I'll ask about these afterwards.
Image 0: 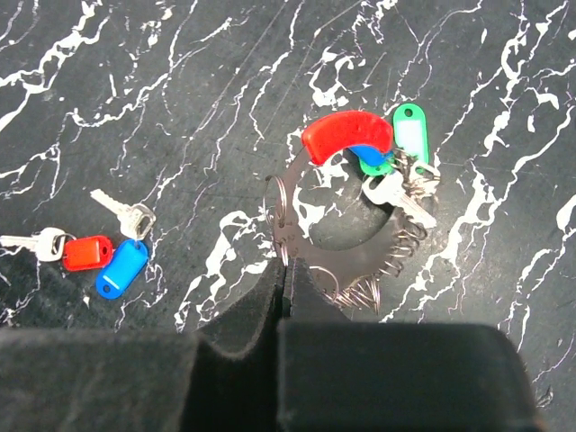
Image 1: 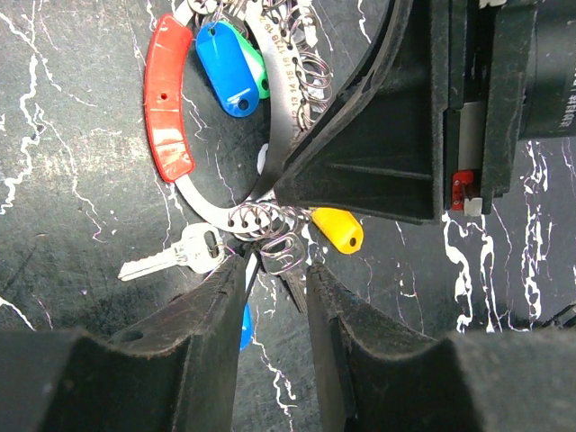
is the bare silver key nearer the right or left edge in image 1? left
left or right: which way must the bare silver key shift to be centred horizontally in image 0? left
